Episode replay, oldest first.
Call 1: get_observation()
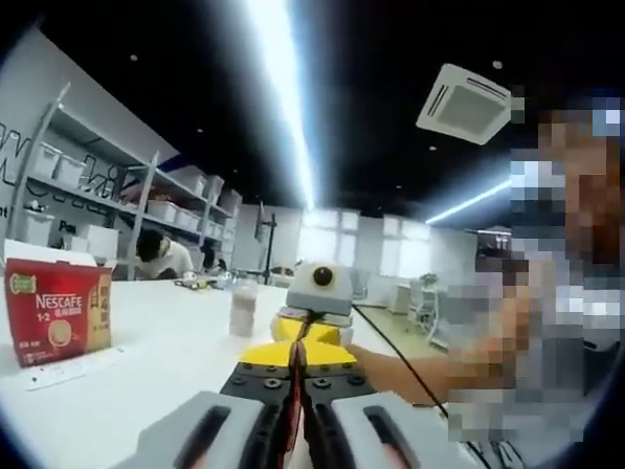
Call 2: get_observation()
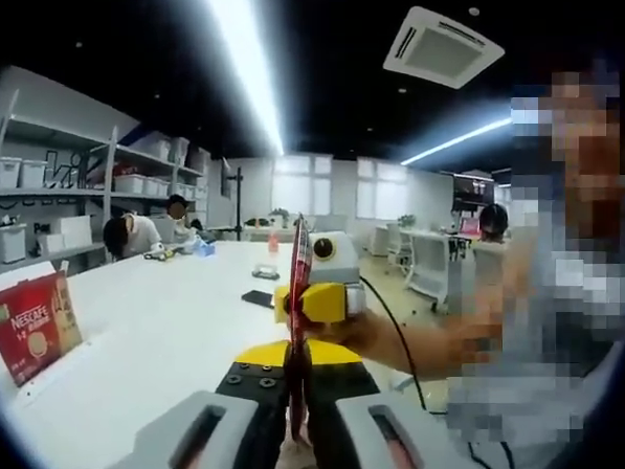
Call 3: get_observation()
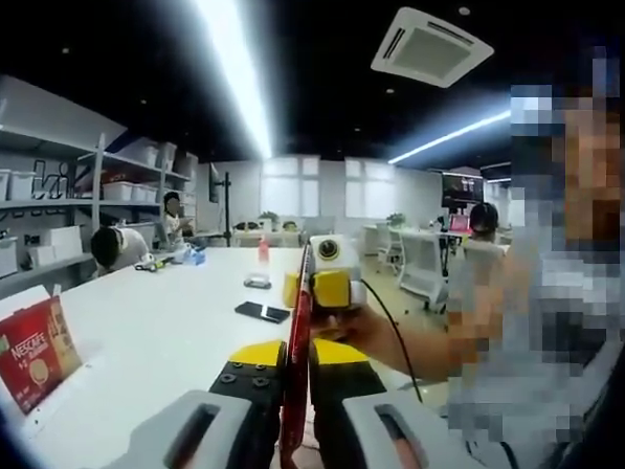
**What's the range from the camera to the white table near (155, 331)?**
0.44 m

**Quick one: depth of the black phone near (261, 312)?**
0.64 m

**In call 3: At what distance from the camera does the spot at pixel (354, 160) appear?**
5.10 m

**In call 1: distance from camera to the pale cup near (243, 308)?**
0.58 m

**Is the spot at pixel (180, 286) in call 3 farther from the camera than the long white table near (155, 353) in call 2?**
yes

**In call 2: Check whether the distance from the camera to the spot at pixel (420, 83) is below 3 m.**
yes

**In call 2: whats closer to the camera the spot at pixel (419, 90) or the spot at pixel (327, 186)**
the spot at pixel (419, 90)

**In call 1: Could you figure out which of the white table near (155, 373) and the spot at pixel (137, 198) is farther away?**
the spot at pixel (137, 198)

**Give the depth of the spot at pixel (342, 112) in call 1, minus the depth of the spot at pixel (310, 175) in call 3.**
-2.92 m

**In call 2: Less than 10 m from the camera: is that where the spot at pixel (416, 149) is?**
yes

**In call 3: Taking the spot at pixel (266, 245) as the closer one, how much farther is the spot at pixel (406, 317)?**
0.67 m

